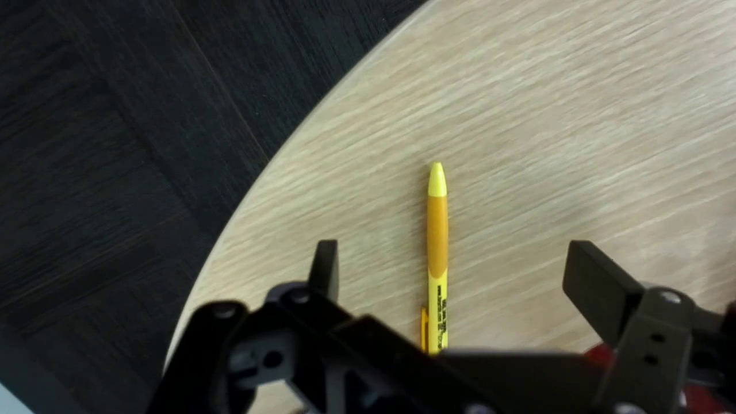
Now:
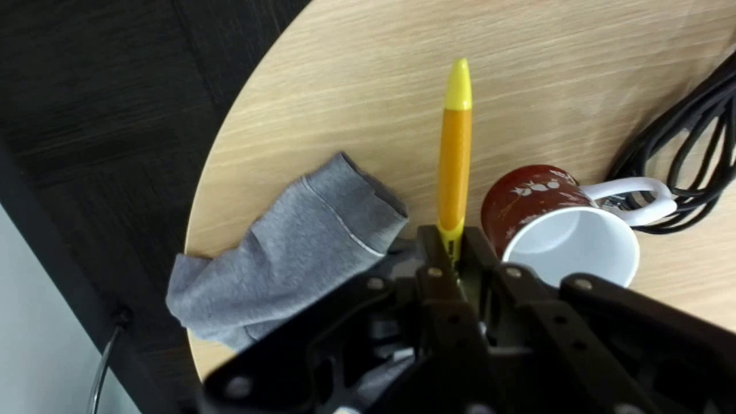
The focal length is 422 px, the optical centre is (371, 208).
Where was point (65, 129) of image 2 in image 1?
[38, 270]
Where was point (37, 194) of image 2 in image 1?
[25, 342]
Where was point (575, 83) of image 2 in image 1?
[660, 222]
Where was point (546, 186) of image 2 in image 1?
hidden
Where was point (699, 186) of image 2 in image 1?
out of view
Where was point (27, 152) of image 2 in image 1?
[5, 301]
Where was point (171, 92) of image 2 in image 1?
[142, 208]
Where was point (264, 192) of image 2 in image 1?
out of view
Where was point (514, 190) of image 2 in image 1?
hidden
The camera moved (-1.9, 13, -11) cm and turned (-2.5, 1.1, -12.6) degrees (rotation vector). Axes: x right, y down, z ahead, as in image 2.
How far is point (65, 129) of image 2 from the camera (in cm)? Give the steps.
Same point in image 1: (38, 270)
Lens distortion: small
With the camera's turn undone = (38, 270) rotated by (2.5, -1.1, 12.6) degrees = (22, 176)
Parallax in y = 176 - 129 = 47 px
Pixels from centre = 176 - 208 = -32 px
Depth = (focal length * move down - pixels from centre * move ahead) / parallax = (422 * 13 - (-32) * (-11)) / 47 = (5486 - 352) / 47 = 5134 / 47 = 109.2 cm
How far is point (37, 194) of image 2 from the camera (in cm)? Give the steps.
Same point in image 1: (25, 342)
Lens distortion: small
With the camera's turn undone = (25, 342) rotated by (2.5, -1.1, 12.6) degrees = (-5, 244)
Parallax in y = 244 - 194 = 50 px
Pixels from centre = 244 - 208 = 36 px
Depth = (focal length * move down - pixels from centre * move ahead) / parallax = (422 * 13 - 36 * (-11)) / 50 = (5486 - (-396)) / 50 = 5882 / 50 = 117.6 cm
